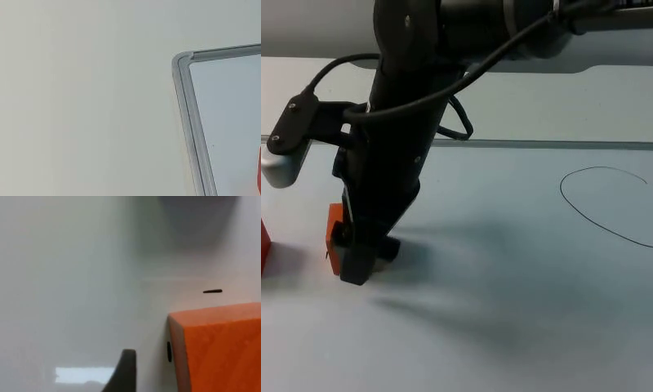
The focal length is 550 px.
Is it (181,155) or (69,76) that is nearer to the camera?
(181,155)

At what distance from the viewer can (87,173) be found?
0.500 m

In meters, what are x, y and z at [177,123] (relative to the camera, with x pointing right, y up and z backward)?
(0.046, -0.024, -0.537)

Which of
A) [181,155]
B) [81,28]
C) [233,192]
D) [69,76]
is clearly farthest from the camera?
[81,28]

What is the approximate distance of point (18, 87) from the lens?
0.592 meters

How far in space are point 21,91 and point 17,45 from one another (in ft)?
0.261

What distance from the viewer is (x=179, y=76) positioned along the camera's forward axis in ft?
1.922

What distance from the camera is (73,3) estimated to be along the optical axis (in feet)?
2.303

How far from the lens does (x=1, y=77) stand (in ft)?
1.989

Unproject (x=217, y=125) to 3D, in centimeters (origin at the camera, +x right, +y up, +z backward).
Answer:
(8.3, -2.6, -52.8)

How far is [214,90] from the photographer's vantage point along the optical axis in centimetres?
56.4

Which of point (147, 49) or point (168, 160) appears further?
point (147, 49)

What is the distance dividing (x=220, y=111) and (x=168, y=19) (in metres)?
0.168

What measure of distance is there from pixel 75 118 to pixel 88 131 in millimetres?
25

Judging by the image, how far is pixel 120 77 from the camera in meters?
0.594

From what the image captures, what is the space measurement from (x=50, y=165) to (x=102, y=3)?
26.2cm

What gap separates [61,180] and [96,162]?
36mm

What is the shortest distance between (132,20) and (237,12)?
12.5 cm

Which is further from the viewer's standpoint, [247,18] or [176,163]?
[247,18]

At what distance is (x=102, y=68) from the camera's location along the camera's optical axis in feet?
1.994

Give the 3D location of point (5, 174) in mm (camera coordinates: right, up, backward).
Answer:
(-113, -70, -506)

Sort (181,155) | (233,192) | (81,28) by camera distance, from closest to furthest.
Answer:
(233,192), (181,155), (81,28)

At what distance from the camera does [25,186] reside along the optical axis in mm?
494
